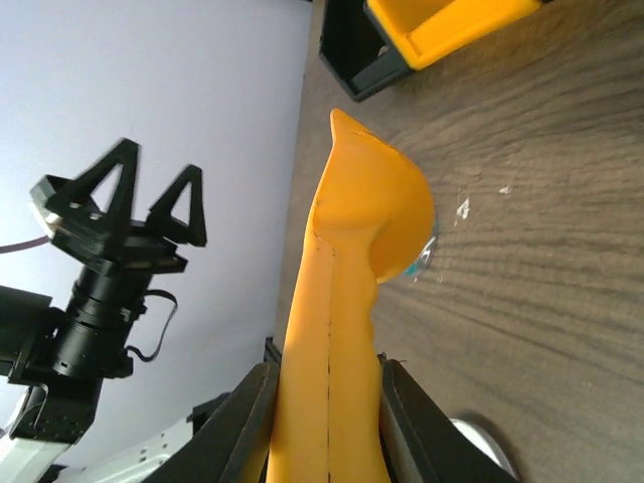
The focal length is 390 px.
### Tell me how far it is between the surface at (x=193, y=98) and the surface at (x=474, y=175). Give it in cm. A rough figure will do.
63 cm

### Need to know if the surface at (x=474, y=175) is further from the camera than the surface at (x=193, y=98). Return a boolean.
false

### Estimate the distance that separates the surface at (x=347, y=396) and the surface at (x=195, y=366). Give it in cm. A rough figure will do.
78 cm

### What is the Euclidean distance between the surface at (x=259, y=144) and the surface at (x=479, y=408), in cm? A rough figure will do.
66 cm

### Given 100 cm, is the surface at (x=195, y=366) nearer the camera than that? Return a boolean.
true

